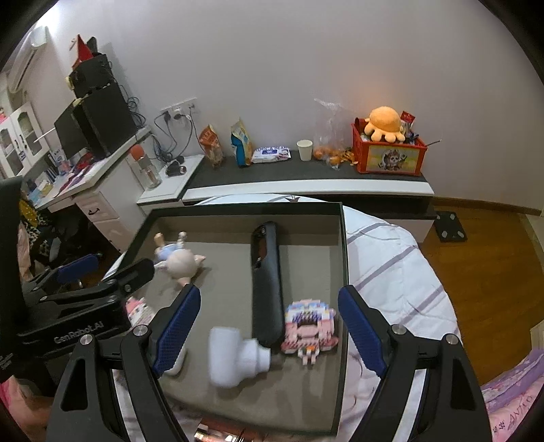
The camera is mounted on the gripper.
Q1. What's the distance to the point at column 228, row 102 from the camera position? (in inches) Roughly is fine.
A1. The camera is 35 in from the point at column 228, row 102.

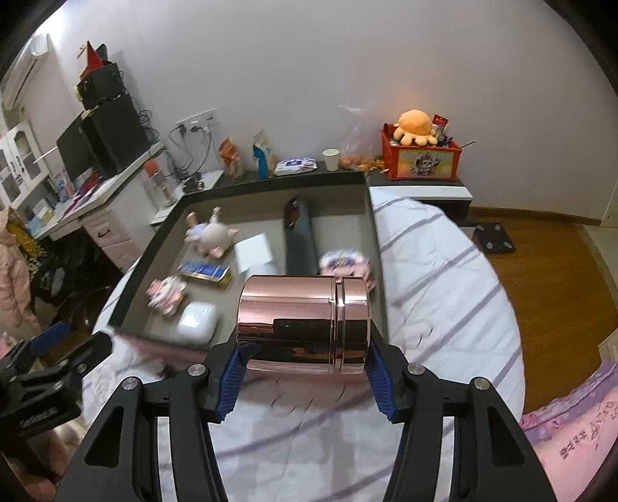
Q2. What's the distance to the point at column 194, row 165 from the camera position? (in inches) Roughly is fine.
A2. The camera is 45 in from the point at column 194, row 165.

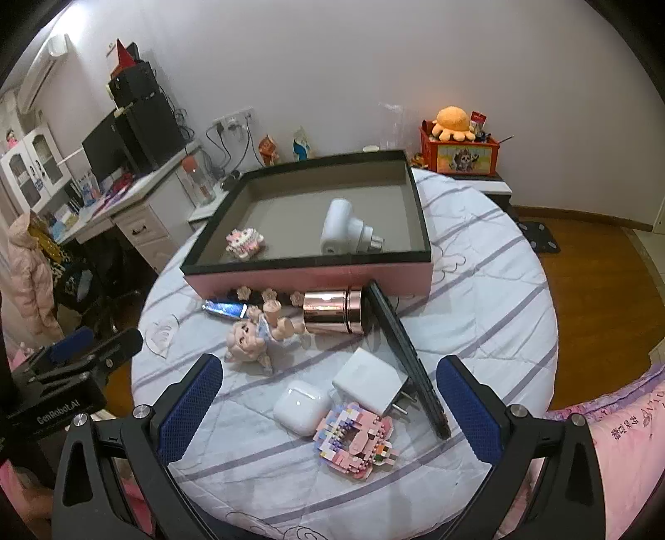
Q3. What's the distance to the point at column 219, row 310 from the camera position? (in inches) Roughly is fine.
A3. The camera is 11 in from the point at column 219, row 310.

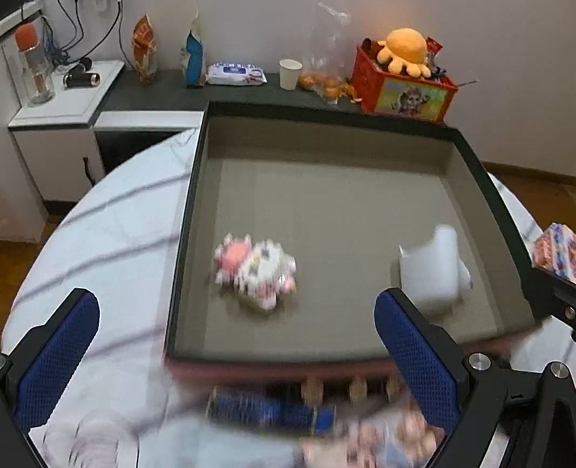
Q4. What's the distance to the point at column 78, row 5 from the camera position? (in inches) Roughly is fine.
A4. The camera is 30 in from the point at column 78, row 5.

